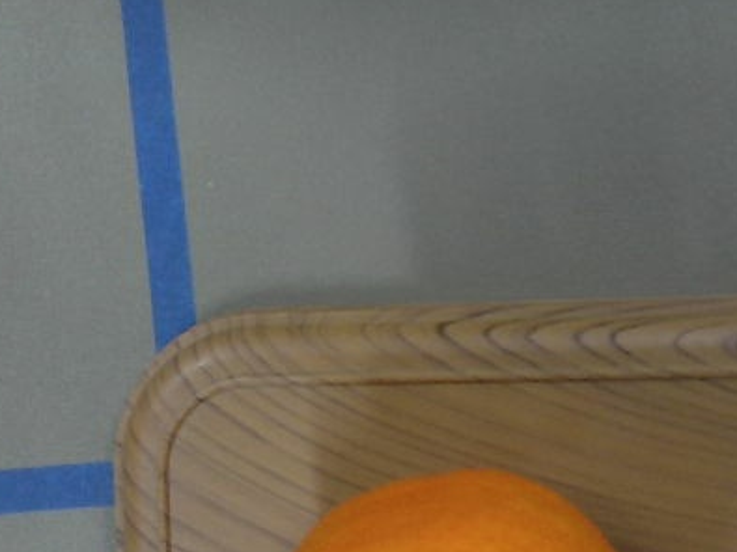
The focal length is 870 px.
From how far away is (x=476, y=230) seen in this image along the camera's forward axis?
0.188m

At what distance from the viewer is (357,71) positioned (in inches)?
7.51

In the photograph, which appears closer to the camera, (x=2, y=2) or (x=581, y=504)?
(x=581, y=504)

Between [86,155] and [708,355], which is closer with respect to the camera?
[708,355]

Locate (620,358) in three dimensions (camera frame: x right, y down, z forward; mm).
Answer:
(51, 17, 178)

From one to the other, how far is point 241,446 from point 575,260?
0.268 feet

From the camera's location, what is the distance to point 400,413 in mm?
182

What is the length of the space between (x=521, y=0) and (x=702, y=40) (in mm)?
39

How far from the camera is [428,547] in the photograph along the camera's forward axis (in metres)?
0.138

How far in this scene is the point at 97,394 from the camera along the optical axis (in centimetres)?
19.8

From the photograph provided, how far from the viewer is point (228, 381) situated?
18.6 centimetres

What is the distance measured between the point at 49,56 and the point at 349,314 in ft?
0.303

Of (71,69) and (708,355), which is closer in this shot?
(708,355)

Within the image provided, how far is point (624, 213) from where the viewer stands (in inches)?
7.27

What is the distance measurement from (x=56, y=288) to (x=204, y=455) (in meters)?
0.052

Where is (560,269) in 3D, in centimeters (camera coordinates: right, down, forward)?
(4.1, -0.1, 18.6)

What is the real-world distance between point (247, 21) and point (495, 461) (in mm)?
110

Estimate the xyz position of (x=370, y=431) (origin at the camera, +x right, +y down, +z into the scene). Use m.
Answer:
(0.000, 0.032, 0.183)

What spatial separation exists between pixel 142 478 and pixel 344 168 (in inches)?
3.16

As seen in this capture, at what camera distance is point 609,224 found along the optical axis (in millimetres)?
185

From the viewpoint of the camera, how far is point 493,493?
14.8cm
